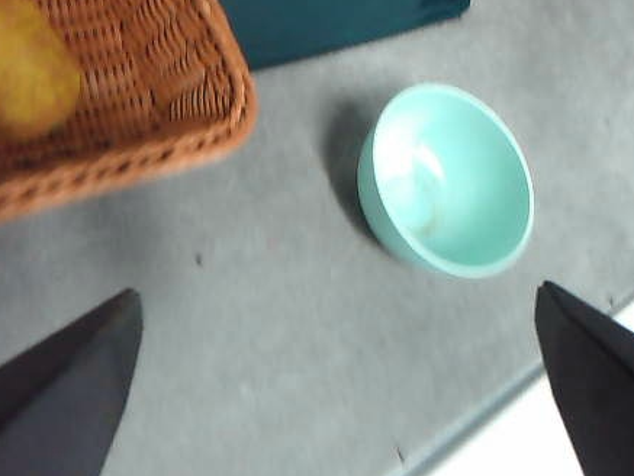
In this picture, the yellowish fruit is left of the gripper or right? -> left
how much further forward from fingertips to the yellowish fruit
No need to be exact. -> 0.18 meters
